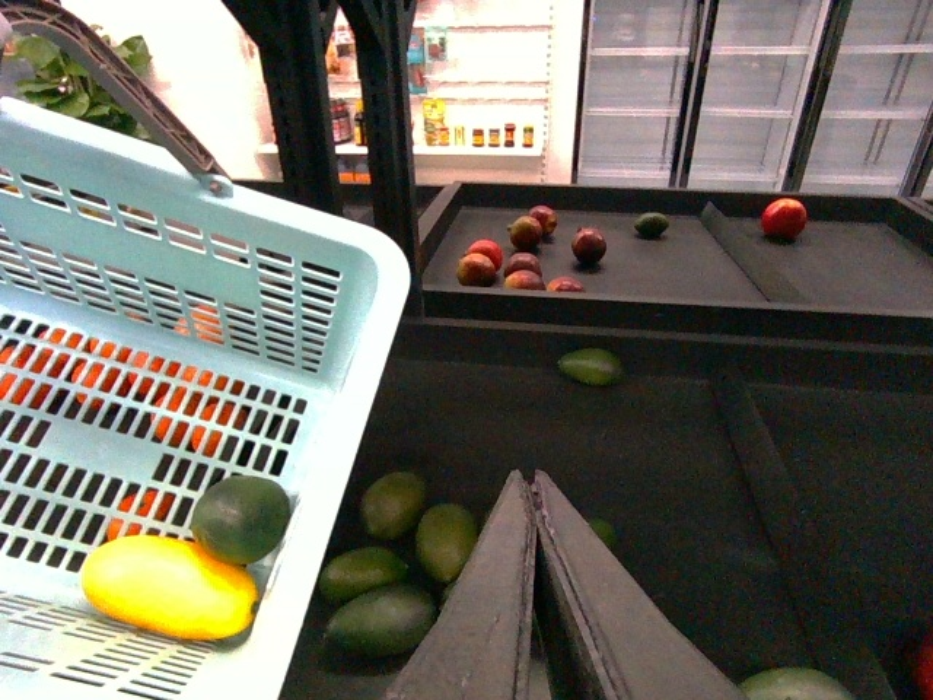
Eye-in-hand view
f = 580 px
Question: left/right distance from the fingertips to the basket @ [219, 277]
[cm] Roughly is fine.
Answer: Left: 18 cm.

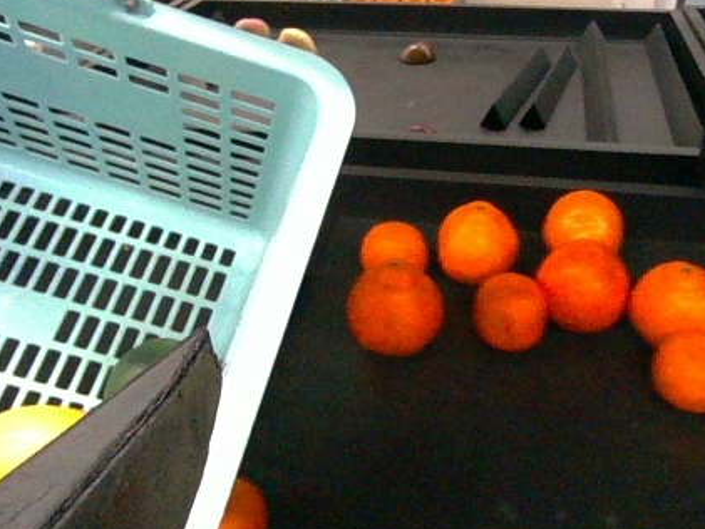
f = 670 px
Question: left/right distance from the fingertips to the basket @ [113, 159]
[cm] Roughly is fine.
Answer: Left: 22 cm.

